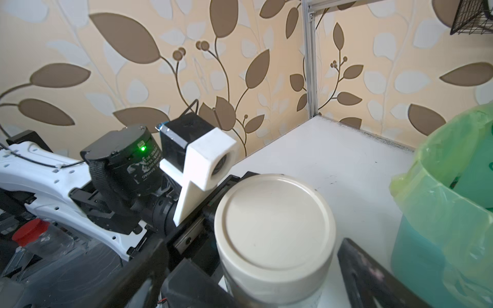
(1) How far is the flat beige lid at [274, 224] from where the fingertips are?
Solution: 2.6cm
